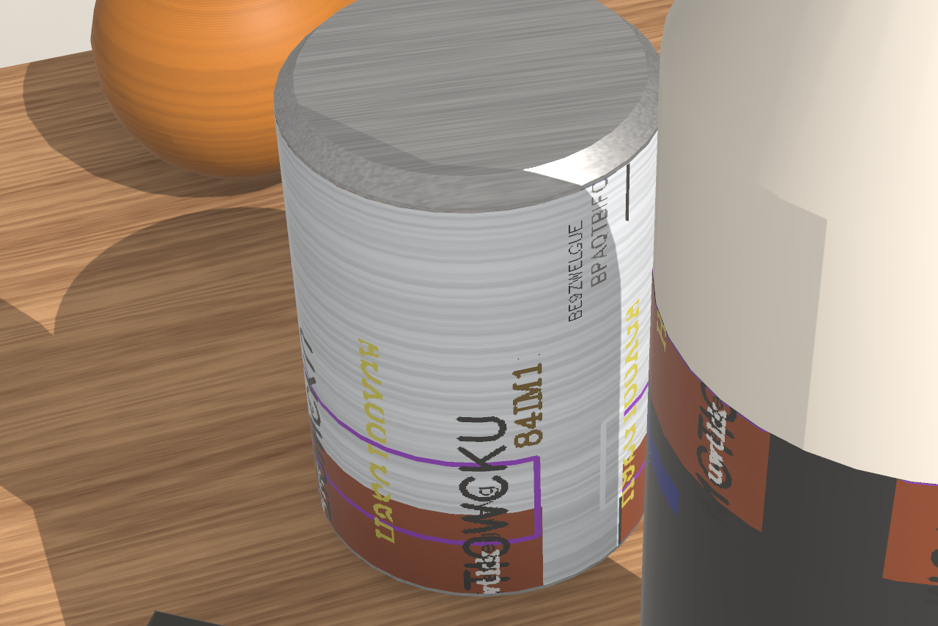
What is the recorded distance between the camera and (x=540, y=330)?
380mm

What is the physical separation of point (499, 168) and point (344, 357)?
57mm

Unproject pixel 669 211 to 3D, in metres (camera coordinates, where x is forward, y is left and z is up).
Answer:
(0.255, -0.025, 0.013)

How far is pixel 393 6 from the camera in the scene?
401 mm

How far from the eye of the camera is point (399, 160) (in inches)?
14.31

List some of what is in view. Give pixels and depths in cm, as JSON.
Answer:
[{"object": "can", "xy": [474, 281], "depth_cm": 37.0}]

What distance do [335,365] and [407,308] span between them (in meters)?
0.030

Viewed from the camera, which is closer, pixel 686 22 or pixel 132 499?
pixel 686 22

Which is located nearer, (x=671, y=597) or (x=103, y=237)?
(x=671, y=597)

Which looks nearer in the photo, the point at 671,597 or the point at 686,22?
the point at 686,22

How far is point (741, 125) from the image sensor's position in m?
0.233

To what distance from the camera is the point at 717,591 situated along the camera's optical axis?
279mm

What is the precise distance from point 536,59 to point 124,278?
0.166 metres

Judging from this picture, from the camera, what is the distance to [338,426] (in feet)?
1.352

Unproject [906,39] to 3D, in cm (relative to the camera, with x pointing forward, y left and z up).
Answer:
(21.8, -4.6, 2.9)

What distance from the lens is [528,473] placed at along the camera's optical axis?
1.325ft

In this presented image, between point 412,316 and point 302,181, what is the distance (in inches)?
1.25

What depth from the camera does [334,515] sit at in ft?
1.432
